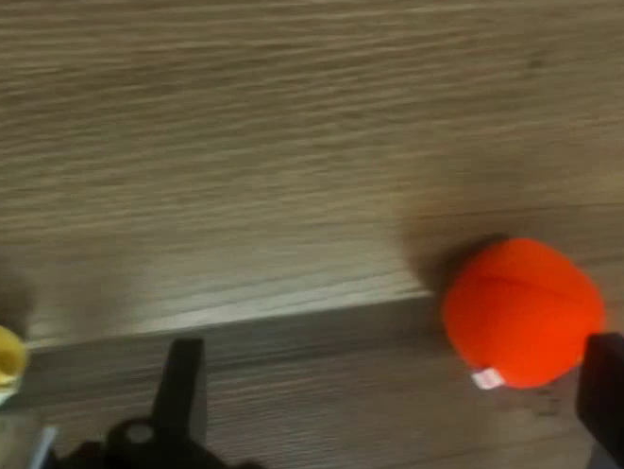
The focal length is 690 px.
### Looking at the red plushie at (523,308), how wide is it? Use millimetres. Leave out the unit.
51

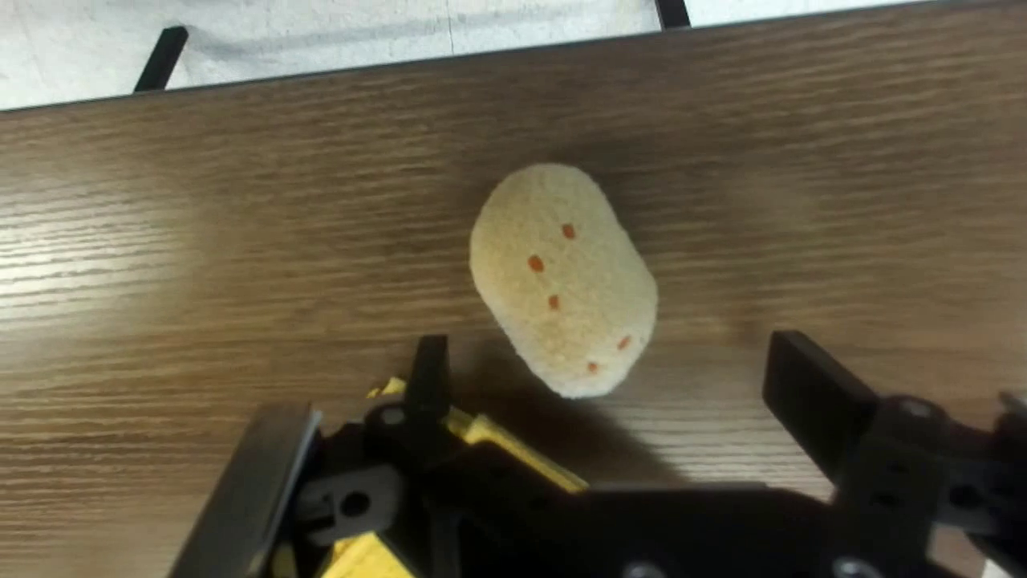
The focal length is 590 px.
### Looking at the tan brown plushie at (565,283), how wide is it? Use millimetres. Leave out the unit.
39

